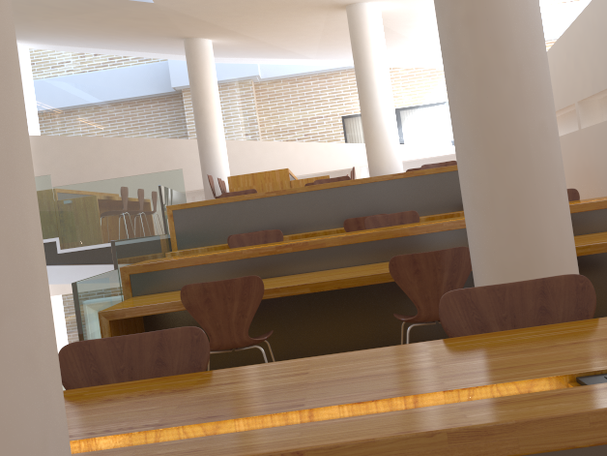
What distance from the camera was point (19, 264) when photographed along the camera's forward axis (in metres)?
0.92

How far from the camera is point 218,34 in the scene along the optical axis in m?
12.5

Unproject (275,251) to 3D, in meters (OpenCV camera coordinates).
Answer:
(-0.16, 0.13, 4.95)

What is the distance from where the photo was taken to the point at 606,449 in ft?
3.91

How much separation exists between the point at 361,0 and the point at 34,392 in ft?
32.7

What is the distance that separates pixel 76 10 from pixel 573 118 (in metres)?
6.57

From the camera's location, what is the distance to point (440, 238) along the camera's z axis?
194 inches

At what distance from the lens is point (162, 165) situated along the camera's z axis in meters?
14.9

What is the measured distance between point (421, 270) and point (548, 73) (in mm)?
1044

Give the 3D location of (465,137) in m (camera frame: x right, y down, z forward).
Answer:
(0.66, -0.37, 3.50)

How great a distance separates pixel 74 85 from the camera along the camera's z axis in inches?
595

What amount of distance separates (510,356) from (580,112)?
22.8ft

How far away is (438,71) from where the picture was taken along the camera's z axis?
14926 millimetres

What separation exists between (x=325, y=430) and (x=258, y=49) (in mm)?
13038

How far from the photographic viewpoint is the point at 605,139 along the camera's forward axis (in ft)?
24.4

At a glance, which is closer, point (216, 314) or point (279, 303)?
point (216, 314)

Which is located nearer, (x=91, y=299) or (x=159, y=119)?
(x=91, y=299)

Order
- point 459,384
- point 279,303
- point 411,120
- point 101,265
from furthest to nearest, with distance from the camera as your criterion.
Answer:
point 411,120 → point 101,265 → point 279,303 → point 459,384

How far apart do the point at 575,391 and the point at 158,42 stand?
515 inches

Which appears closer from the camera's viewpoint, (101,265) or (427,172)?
(427,172)

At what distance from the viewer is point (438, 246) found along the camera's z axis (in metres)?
4.94

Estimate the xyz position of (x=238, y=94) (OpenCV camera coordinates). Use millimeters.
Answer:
(-1150, -2352, 15040)

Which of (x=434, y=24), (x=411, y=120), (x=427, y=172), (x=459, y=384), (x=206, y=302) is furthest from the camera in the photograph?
(x=411, y=120)
